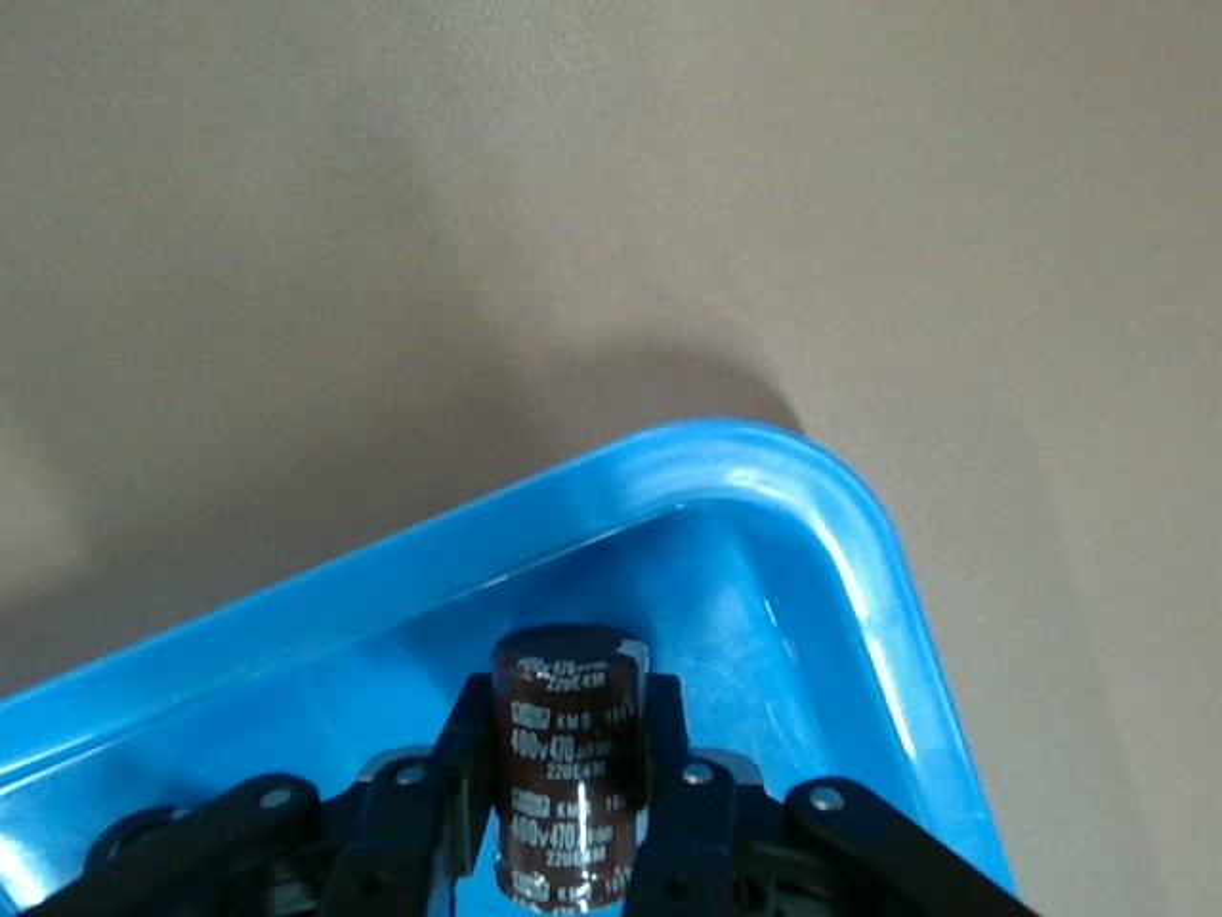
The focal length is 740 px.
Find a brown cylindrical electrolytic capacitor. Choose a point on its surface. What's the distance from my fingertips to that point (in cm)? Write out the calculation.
Where the fingertips would meet: pixel (570, 746), depth ≈ 16.4 cm
Brown cylindrical electrolytic capacitor: pixel (566, 679), depth ≈ 12.8 cm
Ahead = object depth - fingertip depth = 12.8 - 16.4 = -3.6 cm
Right of the fingertips ≈ 0.2 cm
Down from the fingertips ≈ -2.6 cm
Total distance = √(ahead² + right² + down²) = √((-3.6)² + 0.2² + (-2.6)²) = 4.4 cm
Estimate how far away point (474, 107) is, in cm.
13.9
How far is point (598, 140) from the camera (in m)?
0.141
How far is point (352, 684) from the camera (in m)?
0.162
